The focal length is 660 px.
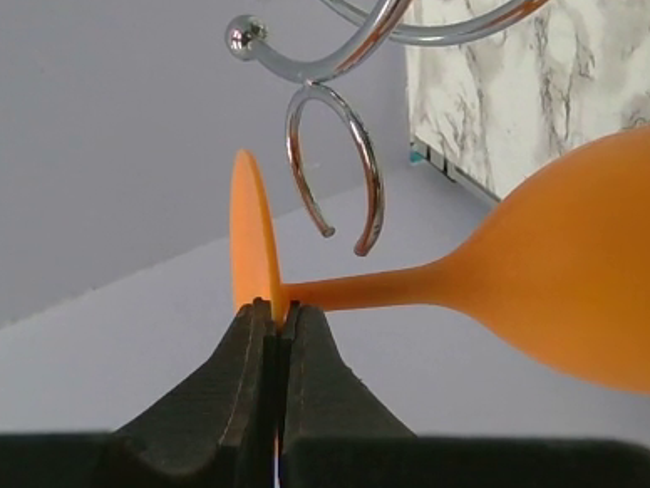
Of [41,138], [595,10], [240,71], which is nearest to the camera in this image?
[595,10]

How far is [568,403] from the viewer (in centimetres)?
46.8

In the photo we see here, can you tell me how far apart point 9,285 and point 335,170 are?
0.329 metres

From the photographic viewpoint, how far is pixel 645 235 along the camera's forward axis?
0.510 feet

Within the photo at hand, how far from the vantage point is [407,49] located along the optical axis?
61.4 cm

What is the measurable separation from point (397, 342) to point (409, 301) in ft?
1.208

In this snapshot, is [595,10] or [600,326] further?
[595,10]

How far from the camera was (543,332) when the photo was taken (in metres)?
0.165

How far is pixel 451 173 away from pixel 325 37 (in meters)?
0.183

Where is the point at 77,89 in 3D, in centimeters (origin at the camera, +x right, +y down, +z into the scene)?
(-19.6, -12.2, 51.6)

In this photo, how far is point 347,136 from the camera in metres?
0.663

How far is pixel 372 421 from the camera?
0.082 meters

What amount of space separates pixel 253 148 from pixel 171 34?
13.5 cm

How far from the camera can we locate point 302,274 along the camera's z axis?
604 millimetres

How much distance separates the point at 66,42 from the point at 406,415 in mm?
377

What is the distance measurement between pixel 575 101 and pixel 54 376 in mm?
454

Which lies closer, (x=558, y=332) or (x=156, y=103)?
(x=558, y=332)

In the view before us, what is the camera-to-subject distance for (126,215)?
1.950 ft

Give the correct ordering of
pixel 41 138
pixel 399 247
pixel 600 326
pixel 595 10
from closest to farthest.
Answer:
pixel 600 326, pixel 595 10, pixel 41 138, pixel 399 247

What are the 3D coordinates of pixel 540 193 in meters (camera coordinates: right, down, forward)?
(0.056, -0.013, 0.172)

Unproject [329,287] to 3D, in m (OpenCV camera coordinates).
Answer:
(0.001, 0.011, 0.160)

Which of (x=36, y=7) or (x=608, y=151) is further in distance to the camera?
(x=36, y=7)

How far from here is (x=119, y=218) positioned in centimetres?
59.3
